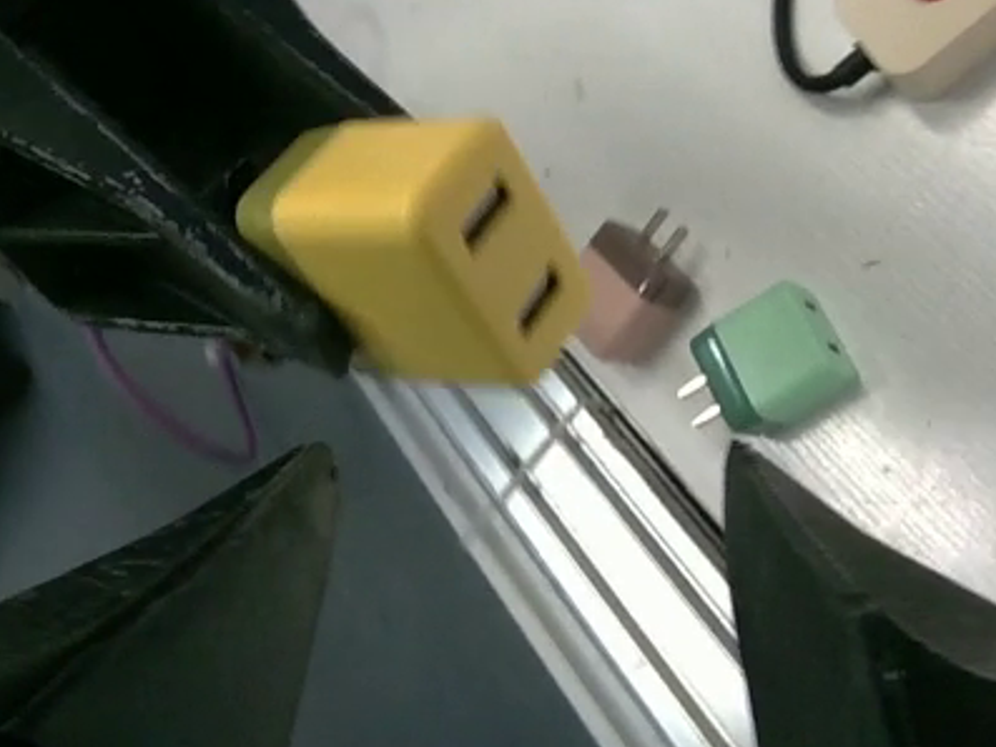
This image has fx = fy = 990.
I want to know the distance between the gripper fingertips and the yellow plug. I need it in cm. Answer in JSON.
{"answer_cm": 4.0}
